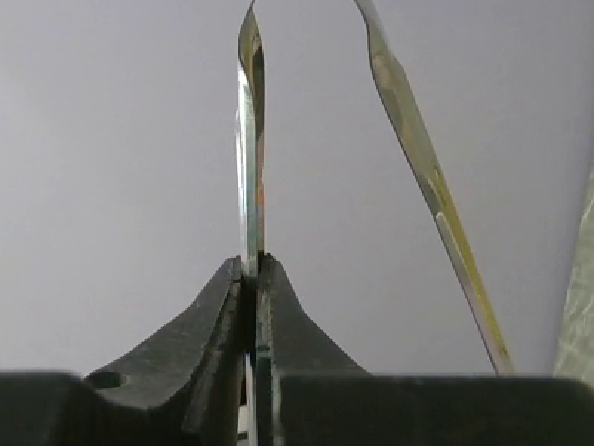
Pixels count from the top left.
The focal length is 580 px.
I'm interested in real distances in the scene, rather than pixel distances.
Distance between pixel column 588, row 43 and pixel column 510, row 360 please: 43.2 cm
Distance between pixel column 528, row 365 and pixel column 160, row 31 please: 63.7 cm
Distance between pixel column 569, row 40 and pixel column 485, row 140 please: 17.7 cm
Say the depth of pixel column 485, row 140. 76.5 cm
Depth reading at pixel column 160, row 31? 71.7 cm
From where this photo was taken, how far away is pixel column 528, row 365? 77.4 cm
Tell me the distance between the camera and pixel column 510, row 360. 77.2 cm
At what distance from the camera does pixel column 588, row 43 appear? 77.7 cm
